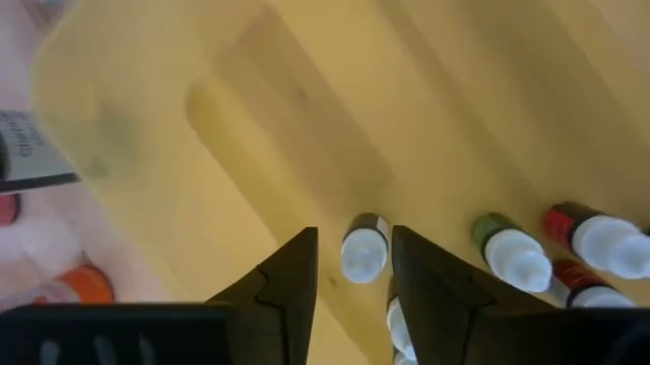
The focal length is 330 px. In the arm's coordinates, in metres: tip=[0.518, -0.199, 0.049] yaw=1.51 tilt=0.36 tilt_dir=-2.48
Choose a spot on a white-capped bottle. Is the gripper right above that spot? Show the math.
White-capped bottle: at (363, 252)
Where the gripper would land: (364, 232)
Offset right in the picture: about 0.000 m
Offset up in the picture: about -0.007 m
Picture right, in the arm's axes = (cos(yaw), sin(yaw)) = (cos(1.51), sin(1.51)) = (0.061, 0.998)
Picture up, in the arm's axes = (-sin(yaw), cos(yaw)) = (-0.998, 0.061)
Move = offset right * picture right + offset up * picture up = 0.000 * (0.061, 0.998) + (-0.007) * (-0.998, 0.061) = (0.007, 0.000) m
Goal = tip + move = (0.518, -0.199) + (0.007, 0.000) = (0.525, -0.199) m
Length of the move = sqrt(0.007^2 + 0.000^2) = 0.007 m
Lined up (within 0.02 m)? 0.007 < 0.02, so yes
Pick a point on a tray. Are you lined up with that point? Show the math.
Tray: at (254, 121)
Where the gripper would land: (364, 232)
Offset right in the picture: about -0.056 m
Offset up in the picture: about 0.046 m
Picture right, in the arm's axes = (cos(yaw), sin(yaw)) = (cos(1.51), sin(1.51)) = (0.061, 0.998)
Picture up, in the arm's axes = (-sin(yaw), cos(yaw)) = (-0.998, 0.061)
Move = offset right * picture right + offset up * picture up = -0.056 * (0.061, 0.998) + 0.046 * (-0.998, 0.061) = (-0.049, -0.053) m
Goal = tip + move = (0.518, -0.199) + (-0.049, -0.053) = (0.469, -0.252) m
Length of the move = sqrt((-0.049)^2 + (-0.053)^2) = 0.072 m
Lined up (within 0.02 m)? 0.072 >= 0.02, so no
